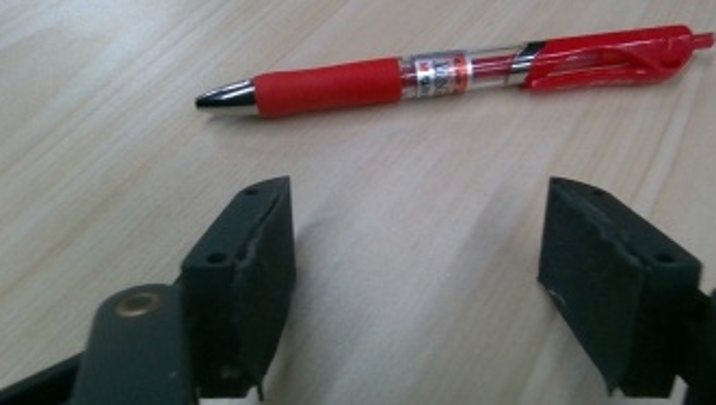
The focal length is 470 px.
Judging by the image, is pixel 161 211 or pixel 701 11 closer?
pixel 161 211

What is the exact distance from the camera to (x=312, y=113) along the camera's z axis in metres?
0.129

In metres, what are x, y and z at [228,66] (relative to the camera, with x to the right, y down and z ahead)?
(-0.038, -0.040, 0.138)

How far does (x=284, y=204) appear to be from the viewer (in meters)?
0.086

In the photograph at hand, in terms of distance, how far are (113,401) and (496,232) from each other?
86mm

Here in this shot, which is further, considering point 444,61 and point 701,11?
point 701,11

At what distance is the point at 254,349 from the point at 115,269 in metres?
0.056

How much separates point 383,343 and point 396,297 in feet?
0.033

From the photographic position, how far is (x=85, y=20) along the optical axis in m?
0.149

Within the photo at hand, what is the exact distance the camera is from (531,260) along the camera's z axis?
10.7 centimetres

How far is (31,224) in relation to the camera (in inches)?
4.49

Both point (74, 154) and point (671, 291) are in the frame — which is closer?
point (671, 291)

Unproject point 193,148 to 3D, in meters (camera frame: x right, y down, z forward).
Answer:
(-0.043, -0.014, 0.124)

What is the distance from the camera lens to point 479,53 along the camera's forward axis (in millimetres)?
127

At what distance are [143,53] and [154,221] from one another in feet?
0.194

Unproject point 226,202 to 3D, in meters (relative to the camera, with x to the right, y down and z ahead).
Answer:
(-0.032, 0.000, 0.116)

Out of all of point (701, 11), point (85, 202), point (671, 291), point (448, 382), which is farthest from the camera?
point (701, 11)

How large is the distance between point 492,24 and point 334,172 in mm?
73

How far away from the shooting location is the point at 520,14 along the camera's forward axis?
14.8 cm

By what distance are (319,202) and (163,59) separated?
0.227 ft

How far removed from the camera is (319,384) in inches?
3.77

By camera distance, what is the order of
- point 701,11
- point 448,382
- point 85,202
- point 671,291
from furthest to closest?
point 701,11 → point 85,202 → point 448,382 → point 671,291

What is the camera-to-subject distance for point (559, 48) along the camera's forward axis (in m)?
0.126
